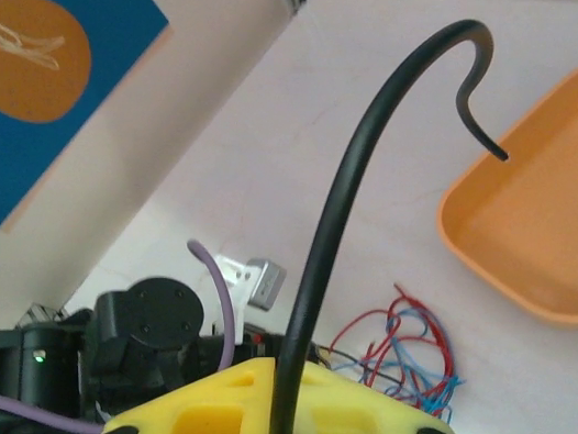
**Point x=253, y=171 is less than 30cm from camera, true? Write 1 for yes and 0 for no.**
0

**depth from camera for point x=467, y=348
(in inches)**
15.6in.

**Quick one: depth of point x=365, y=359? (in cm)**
42.9cm.

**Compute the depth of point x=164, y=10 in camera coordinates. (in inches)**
26.2in.

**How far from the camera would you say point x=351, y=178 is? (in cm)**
6.3cm.

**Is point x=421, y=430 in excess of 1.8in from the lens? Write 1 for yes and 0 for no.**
1

